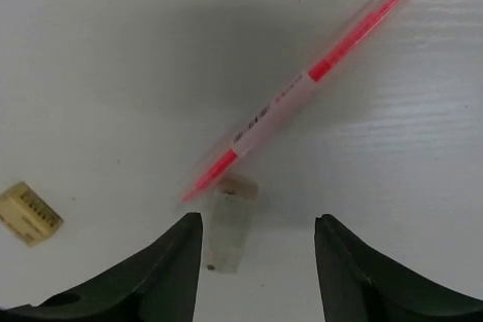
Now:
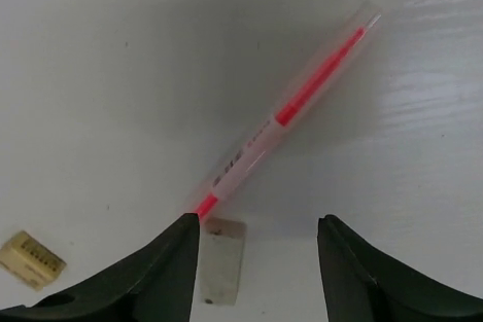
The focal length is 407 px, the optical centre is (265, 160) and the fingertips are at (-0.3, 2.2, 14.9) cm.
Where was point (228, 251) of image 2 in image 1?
[238, 213]
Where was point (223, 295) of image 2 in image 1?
[227, 261]
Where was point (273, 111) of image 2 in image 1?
[305, 67]
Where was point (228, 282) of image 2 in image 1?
[233, 247]
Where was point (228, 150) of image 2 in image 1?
[244, 116]
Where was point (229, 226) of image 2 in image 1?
[242, 188]
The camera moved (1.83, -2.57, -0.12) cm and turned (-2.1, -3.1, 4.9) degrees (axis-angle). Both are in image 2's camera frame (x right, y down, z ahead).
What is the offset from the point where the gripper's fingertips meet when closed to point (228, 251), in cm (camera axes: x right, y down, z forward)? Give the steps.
In image 1: (238, 213)
Lens distortion: small
Corrected for the turn = (238, 213) rotated by (2.1, 3.1, -4.9) degrees = (264, 199)
Parallax in y = 199 - 251 = -52 px
Pixels from centre = 199 - 160 = 39 px
Depth = (focal length * move down - pixels from centre * move ahead) / parallax = (407 * (-2.57) - 39 * (-0.12)) / (-52) = (-1045.99 - (-4.68)) / (-52) = -1041.31 / (-52) = 20.0 cm
Right of the camera = (x - centre x) * depth / focal length = (228 - 265) * 20.0 / 407 = -1.8 cm
Down from the camera = (y - centre y) * depth / focal length = (251 - 160) * 20.0 / 407 = 4.5 cm
From the fingertips = (right, down, depth) - fingertips = (-1.8, 4.5, 20.0) - (-0.3, 2.2, 14.9) = (-1.5, 2.3, 5.1) cm
Between the fingers? no
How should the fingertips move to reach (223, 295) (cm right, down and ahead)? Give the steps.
In image 1: (227, 261)
Lens distortion: small
Corrected for the turn = (227, 261) rotated by (2.1, 3.1, -4.9) degrees = (257, 247)
Parallax in y = 247 - 295 = -48 px
Pixels from centre = 247 - 160 = 87 px
Depth = (focal length * move down - pixels from centre * move ahead) / parallax = (407 * (-2.57) - 87 * (-0.12)) / (-48) = (-1045.99 - (-10.44)) / (-48) = -1035.55 / (-48) = 21.6 cm
Right of the camera = (x - centre x) * depth / focal length = (223 - 265) * 21.6 / 407 = -2.2 cm
Down from the camera = (y - centre y) * depth / focal length = (295 - 160) * 21.6 / 407 = 7.2 cm
From the fingertips = (right, down, depth) - fingertips = (-2.2, 7.2, 21.6) - (-0.3, 2.2, 14.9) = (-1.9, 5.0, 6.7) cm
Between the fingers? no
